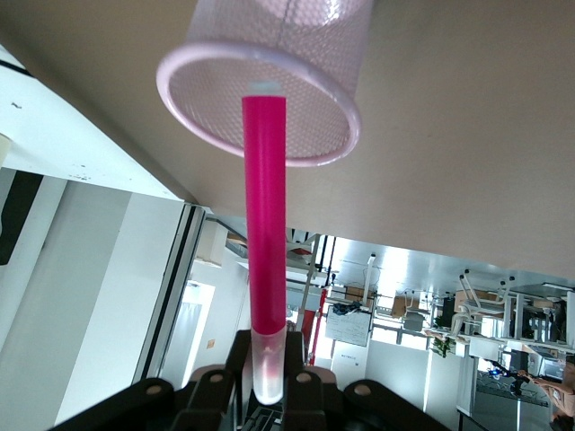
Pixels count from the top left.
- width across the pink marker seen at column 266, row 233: 14 millimeters.
